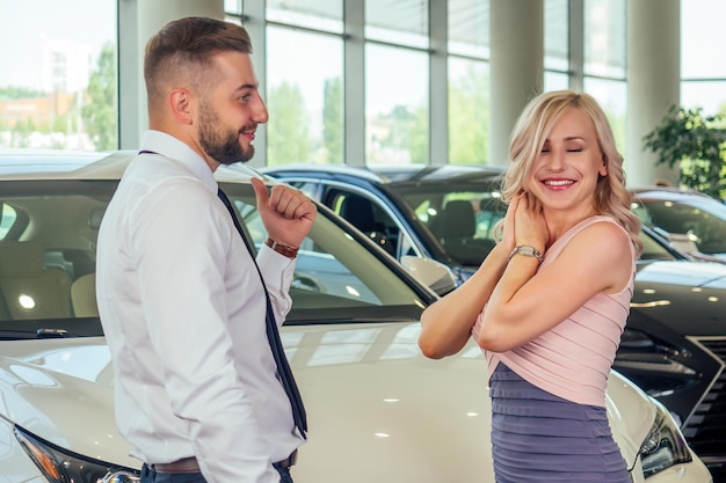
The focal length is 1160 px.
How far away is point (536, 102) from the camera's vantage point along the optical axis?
2.48 meters

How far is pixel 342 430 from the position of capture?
8.51 ft

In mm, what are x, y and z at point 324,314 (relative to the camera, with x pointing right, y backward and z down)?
(-121, -3607, 227)

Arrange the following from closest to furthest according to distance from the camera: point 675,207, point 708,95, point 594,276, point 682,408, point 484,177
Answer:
point 594,276 < point 682,408 < point 484,177 < point 675,207 < point 708,95

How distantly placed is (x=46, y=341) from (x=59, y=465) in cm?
80

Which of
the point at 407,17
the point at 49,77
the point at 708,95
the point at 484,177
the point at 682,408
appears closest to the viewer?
the point at 682,408

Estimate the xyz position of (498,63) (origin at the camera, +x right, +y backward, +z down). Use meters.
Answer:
(2.11, -18.16, -2.79)

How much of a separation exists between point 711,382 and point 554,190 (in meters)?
2.81

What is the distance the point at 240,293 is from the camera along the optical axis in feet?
6.39

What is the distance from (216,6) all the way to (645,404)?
990 cm

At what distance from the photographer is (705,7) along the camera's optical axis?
23.6 meters

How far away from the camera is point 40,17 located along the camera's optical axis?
13258mm

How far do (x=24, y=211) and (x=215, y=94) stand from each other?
1.87 m

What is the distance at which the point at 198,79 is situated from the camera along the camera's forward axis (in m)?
1.98

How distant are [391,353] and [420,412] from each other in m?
0.40

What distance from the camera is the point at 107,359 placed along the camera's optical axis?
9.61 feet

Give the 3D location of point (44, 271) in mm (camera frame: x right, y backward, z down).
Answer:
(-967, -3529, 92)

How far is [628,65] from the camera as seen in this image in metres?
22.5

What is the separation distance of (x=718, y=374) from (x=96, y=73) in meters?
10.4

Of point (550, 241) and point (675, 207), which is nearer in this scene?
point (550, 241)

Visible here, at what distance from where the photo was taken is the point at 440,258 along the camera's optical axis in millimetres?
6062

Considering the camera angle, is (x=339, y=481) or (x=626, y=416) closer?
(x=339, y=481)

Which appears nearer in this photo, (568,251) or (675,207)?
(568,251)
